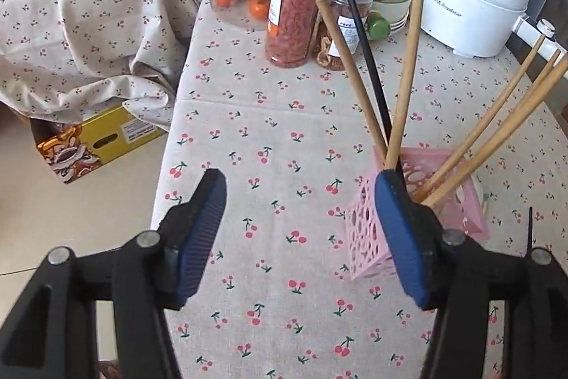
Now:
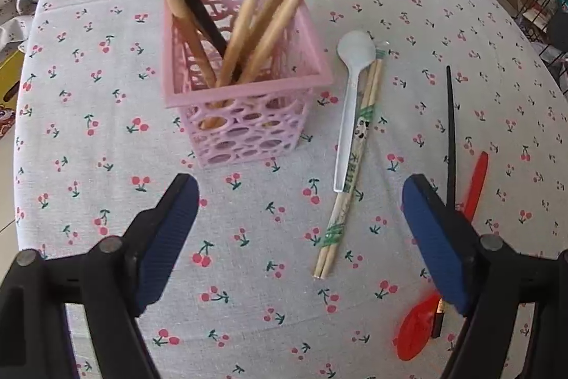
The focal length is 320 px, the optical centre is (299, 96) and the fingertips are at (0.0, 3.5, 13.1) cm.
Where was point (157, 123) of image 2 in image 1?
[315, 238]
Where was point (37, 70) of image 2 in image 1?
[188, 160]
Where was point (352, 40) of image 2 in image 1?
[467, 184]
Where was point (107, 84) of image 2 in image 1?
[266, 194]
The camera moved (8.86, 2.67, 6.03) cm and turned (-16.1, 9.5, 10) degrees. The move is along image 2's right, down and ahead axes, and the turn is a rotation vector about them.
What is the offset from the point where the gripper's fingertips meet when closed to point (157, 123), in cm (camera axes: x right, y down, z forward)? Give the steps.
Match in image 1: (315, 238)
Lens distortion: too large to triangulate
Estimated depth ≈ 22.0 cm
Right of the camera ≈ -10.5 cm
Down from the camera ≈ 2.1 cm
From the fingertips = (right, down, depth) − fingertips = (-10.5, 2.1, 22.0) − (0.0, 3.5, 13.1) = (-10.5, -1.4, 8.9) cm
Between the fingers? no
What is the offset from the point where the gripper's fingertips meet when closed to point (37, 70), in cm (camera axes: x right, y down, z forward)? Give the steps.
Match in image 1: (188, 160)
Lens distortion: too large to triangulate
Estimated depth ≈ 21.5 cm
Right of the camera ≈ -23.6 cm
Down from the camera ≈ -2.3 cm
From the fingertips = (right, down, depth) − fingertips = (-23.6, -2.3, 21.5) − (0.0, 3.5, 13.1) = (-23.6, -5.8, 8.4) cm
Between the fingers? no
